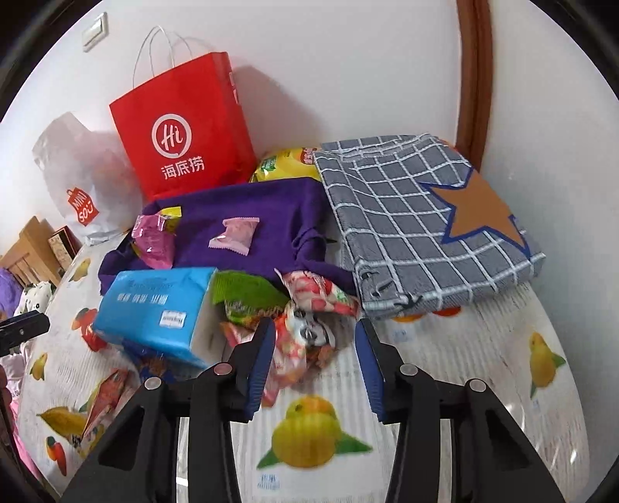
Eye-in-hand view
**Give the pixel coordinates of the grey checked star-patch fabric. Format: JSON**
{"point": [418, 216]}

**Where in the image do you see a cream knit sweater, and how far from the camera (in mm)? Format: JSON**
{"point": null, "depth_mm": null}

